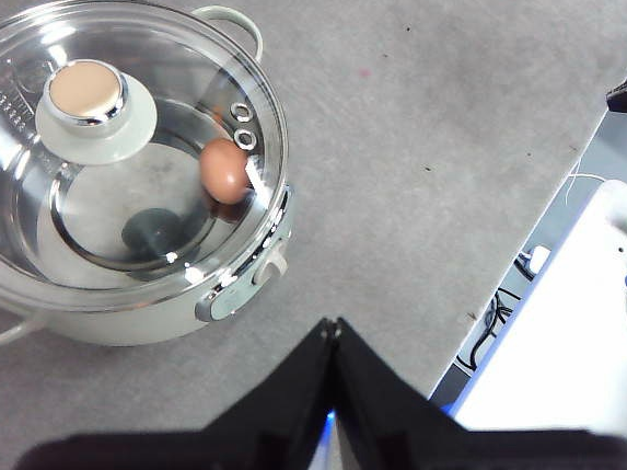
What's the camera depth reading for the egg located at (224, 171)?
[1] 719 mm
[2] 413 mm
2
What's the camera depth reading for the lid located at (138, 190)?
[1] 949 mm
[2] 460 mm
2
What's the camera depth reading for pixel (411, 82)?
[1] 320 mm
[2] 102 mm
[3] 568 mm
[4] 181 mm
3
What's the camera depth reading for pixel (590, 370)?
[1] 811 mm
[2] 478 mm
2
